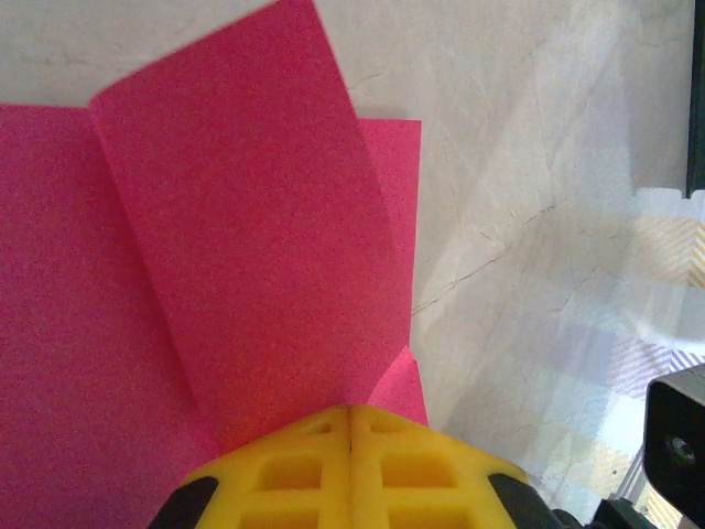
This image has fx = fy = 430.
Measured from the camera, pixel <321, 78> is 2.8 inches away.
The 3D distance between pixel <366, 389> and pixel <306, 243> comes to 1.5 inches.
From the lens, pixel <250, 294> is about 2.8 inches away.
